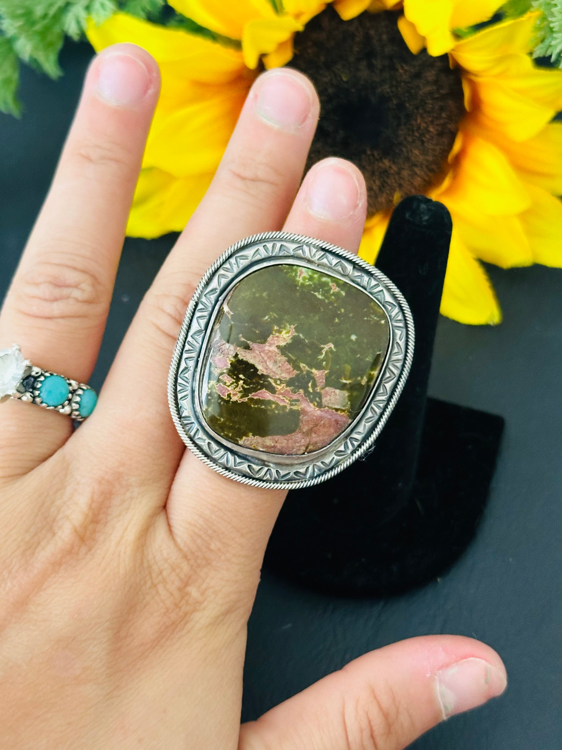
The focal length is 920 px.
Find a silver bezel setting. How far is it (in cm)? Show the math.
Location: (197, 349)
Edges: (235, 479), (334, 245)
Span in the image = √((334 − 235)² + (479 − 245)²) = 254 px
Physical span ≈ 4.3 cm
Depth = focal length × physical span ÷ span in the image = 920 × 4.3 ÷ 254 = 15.6 cm
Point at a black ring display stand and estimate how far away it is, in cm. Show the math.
Location: (405, 460)
Edges: (363, 595), (444, 208)
Span in the image = √((444 − 363)² + (595 − 208)²) = 395 px
Physical span ≈ 8.2 cm
Depth = focal length × physical span ÷ span in the image = 920 × 8.2 ÷ 395 = 19.1 cm
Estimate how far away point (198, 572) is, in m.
0.17
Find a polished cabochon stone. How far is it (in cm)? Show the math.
Location: (291, 359)
Edges: (228, 440), (352, 284)
Span in the image = √((352 − 228)² + (440 − 284)²) = 199 px
Physical span ≈ 3.3 cm
Depth = focal length × physical span ÷ span in the image = 920 × 3.3 ÷ 199 = 15.3 cm
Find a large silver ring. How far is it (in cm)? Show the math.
Location: (289, 360)
Edges: (224, 475), (350, 254)
Span in the image = √((350 − 224)² + (475 − 254)²) = 254 px
Physical span ≈ 4.3 cm
Depth = focal length × physical span ÷ span in the image = 920 × 4.3 ÷ 254 = 15.6 cm
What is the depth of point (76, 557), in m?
0.17
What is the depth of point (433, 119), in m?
0.17
